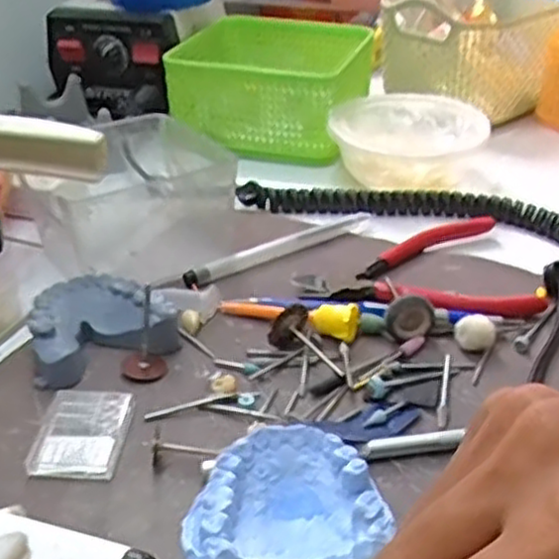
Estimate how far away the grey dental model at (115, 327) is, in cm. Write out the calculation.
Edges: (33, 359), (177, 311)
Real size ≈ 7.2 cm
Apparent size = √((177 - 33)² + (359 - 311)²) = 152 px
Focal length ≈ 750 px
Depth = focal length · real size / apparent size = 750 · 7.2 / 152 = 35.5 cm
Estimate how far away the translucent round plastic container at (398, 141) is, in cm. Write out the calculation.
Edges: (328, 131), (490, 131)
Real size ≈ 11.1 cm
Apparent size = 490 - 328 = 162 px
Depth = focal length · real size / apparent size = 750 · 11.1 / 162 = 51.4 cm
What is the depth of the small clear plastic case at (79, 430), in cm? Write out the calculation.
Edges: (27, 475), (133, 395)
Real size ≈ 5.5 cm
Apparent size = √((133 - 27)² + (475 - 395)²) = 133 px
Depth = focal length · real size / apparent size = 750 · 5.5 / 133 = 31.0 cm
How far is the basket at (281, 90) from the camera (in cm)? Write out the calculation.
Edges: (165, 81), (370, 81)
Real size ≈ 15.8 cm
Apparent size = 370 - 165 = 205 px
Depth = focal length · real size / apparent size = 750 · 15.8 / 205 = 57.8 cm
